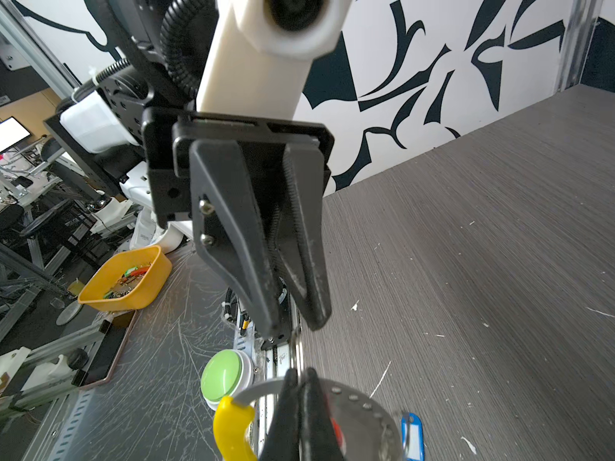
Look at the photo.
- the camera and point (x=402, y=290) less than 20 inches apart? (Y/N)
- Y
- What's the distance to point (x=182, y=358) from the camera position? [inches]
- 19.3 inches
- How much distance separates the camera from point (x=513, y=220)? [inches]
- 17.0 inches
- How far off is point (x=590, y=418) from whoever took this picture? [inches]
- 10.2 inches
